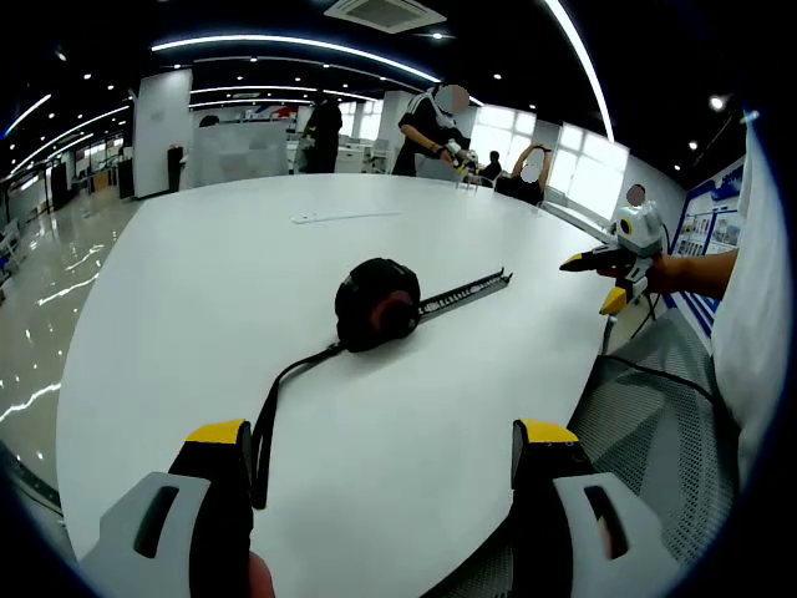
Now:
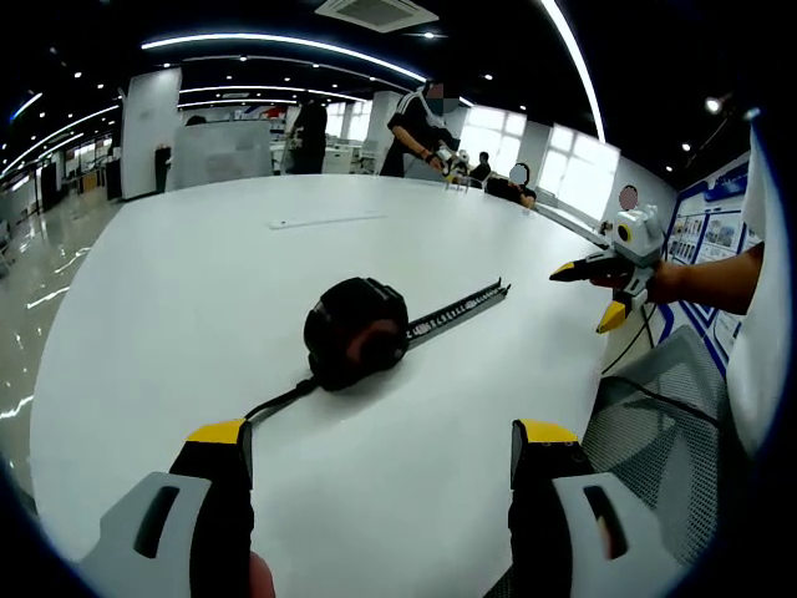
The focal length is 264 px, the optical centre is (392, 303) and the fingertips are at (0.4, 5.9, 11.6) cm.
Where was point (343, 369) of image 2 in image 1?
[365, 333]
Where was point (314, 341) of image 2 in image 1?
[342, 310]
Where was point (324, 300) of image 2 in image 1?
[352, 274]
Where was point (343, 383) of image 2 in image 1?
[365, 346]
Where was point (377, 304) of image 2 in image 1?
[396, 278]
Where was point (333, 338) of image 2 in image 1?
[358, 306]
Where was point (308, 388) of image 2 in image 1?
[336, 350]
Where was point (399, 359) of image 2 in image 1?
[412, 330]
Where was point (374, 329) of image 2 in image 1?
[393, 299]
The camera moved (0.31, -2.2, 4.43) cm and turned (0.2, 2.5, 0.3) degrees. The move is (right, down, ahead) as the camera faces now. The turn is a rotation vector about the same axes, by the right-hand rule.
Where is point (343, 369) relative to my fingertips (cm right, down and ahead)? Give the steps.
Match in image 1: (365, 333)
Lens distortion: small
With the camera's turn undone = (365, 333) rotated by (-0.2, -2.5, -0.3) degrees = (353, 334)
Parallax in y = 334 − 369 = -35 px
Pixels from centre = 334 − 303 = 31 px
Depth = (focal length × move down − pixels from centre × move ahead) ÷ parallax = (264 × (-2.2) − 31 × 4.43) ÷ (-35) = (-580.8 − 137.33) ÷ (-35) = -718.13 ÷ (-35) = 20.5 cm
Right of the camera ≈ -4.0 cm
Down from the camera ≈ 5.3 cm
From the fingertips = (right, down, depth) − fingertips = (-4.0, 5.3, 20.5) − (0.4, 5.9, 11.6) = (-4.4, -0.6, 8.9) cm
Would the fingertips close on that exact spot? no
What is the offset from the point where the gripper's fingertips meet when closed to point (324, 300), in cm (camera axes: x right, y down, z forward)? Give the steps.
Match in image 1: (352, 274)
Lens distortion: small
With the camera's turn undone = (352, 274) rotated by (-0.2, -2.5, -0.3) degrees = (340, 275)
Parallax in y = 275 − 300 = -25 px
Pixels from centre = 275 − 303 = -28 px
Depth = (focal length × move down − pixels from centre × move ahead) ÷ parallax = (264 × (-2.2) − (-28) × 4.43) ÷ (-25) = (-580.8 − (-124.04)) ÷ (-25) = -456.76 ÷ (-25) = 18.3 cm
Right of the camera ≈ -4.9 cm
Down from the camera ≈ -0.2 cm
From the fingertips = (right, down, depth) − fingertips = (-4.9, -0.2, 18.3) − (0.4, 5.9, 11.6) = (-5.3, -6.1, 6.7) cm
Would the fingertips close on that exact spot? no
